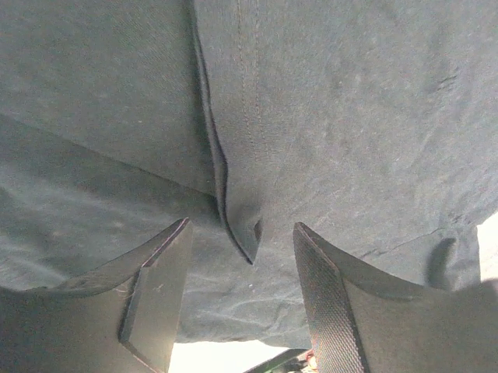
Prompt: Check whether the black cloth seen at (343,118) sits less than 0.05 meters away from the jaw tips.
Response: No.

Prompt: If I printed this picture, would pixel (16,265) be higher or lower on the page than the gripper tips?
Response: Lower.

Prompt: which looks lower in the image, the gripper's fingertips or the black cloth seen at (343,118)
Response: The gripper's fingertips.

